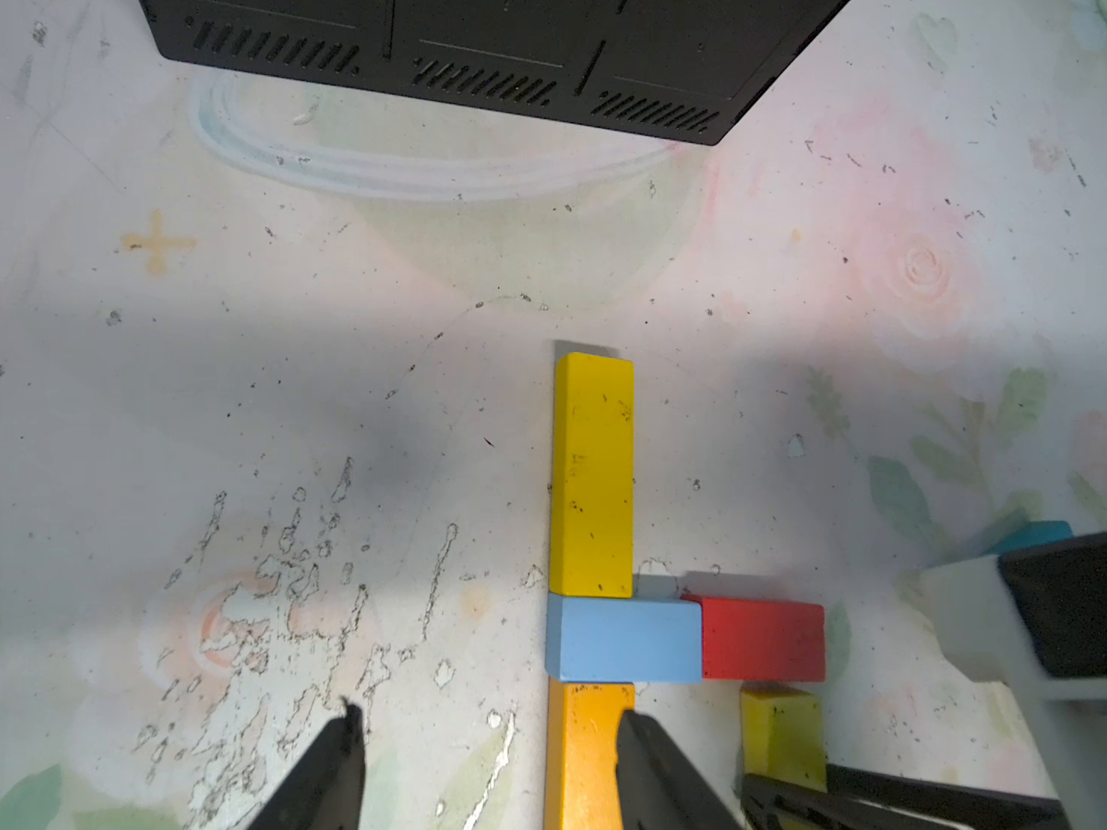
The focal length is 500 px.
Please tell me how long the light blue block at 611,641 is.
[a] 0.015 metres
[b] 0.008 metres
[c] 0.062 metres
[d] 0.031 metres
c

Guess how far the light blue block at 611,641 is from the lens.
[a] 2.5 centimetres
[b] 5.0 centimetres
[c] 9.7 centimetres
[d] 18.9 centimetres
d

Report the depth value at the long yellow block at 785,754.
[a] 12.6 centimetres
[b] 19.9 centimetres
b

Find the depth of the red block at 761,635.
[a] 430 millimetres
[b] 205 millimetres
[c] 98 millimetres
b

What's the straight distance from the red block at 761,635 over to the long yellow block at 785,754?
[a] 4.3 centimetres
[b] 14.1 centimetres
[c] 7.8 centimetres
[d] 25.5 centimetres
a

